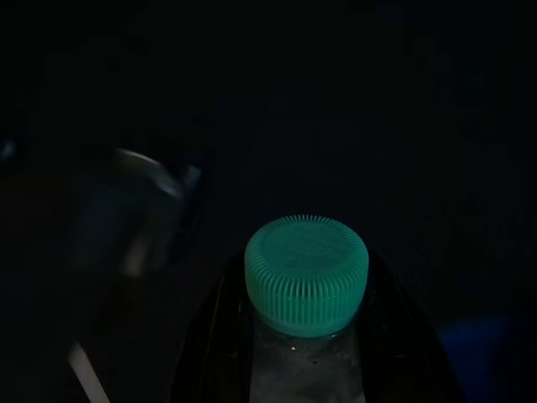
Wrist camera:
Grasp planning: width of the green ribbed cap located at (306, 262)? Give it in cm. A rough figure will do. About 3 cm
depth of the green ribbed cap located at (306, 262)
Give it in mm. About 72 mm
